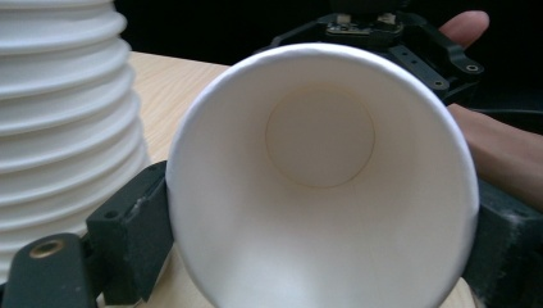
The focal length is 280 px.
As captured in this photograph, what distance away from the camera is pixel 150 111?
363 millimetres

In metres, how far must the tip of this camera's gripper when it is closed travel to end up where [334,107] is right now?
0.031

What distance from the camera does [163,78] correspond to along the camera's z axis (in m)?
0.457

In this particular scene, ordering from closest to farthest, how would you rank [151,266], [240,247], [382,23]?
[151,266]
[240,247]
[382,23]

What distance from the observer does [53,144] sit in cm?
9.7

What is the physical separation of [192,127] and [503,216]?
0.075 meters

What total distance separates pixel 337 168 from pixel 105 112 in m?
0.101

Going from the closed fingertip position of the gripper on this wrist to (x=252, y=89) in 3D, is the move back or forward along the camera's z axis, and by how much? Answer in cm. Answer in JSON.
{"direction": "back", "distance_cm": 3.5}

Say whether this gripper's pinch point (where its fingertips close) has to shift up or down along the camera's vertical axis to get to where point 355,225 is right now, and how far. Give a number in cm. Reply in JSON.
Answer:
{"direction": "down", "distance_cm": 1.9}

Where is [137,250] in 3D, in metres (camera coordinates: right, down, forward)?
(-0.032, 0.023, 0.065)

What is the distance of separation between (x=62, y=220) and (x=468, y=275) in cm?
14.2

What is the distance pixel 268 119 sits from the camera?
12.0cm

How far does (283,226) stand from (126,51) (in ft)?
0.327

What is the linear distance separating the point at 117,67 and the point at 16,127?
4.0 cm

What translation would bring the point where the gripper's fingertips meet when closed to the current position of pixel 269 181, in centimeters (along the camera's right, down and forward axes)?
(-1.0, 0.5, 1.0)

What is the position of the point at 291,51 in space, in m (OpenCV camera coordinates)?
(0.004, -0.022, 0.061)

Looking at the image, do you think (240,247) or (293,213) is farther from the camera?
(293,213)

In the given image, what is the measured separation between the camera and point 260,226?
101 mm

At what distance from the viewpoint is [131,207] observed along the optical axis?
65 mm

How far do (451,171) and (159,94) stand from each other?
1.338 feet

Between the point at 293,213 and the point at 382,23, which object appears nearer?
the point at 293,213

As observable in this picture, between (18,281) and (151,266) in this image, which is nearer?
(18,281)

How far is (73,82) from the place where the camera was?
0.092 m

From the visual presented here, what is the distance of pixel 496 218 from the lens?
0.062 metres

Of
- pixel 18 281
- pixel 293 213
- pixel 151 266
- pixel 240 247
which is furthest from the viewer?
pixel 293 213

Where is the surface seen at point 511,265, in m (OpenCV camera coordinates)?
(0.052, 0.024, 0.060)

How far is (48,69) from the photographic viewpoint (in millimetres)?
87
